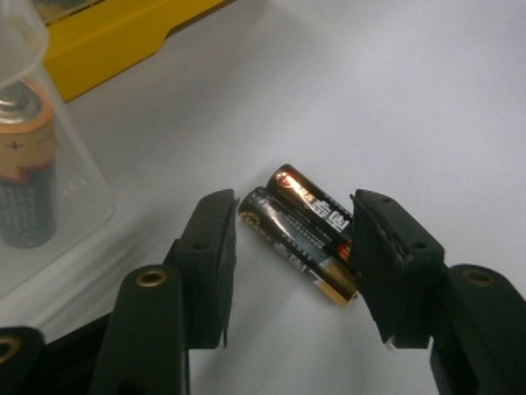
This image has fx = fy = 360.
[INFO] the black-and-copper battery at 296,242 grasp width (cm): 1.2
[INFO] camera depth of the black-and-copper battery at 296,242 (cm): 12.0
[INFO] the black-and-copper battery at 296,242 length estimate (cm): 4.8
